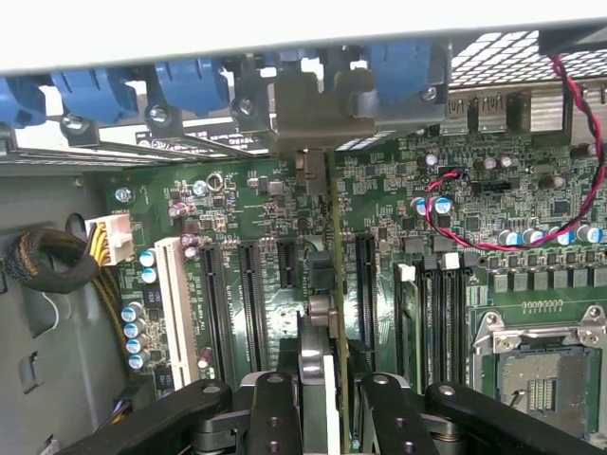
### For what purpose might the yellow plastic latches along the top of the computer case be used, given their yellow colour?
The latches are blue, not yellow; possibly securing expansion cards.

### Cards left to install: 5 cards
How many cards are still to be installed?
5 cards

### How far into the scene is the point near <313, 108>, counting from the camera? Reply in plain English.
I'd estimate 8.4 cm.

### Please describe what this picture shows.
A black gripper holds an expansion card upright over a green motherboard inside an open computer case, with slots, capacitors, cables and a processor socket visible.

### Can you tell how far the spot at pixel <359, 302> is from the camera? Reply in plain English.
Estimated at 20.1 cm.

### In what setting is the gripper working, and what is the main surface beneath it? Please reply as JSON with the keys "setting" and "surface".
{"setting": "inside an open computer case", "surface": "green motherboard"}

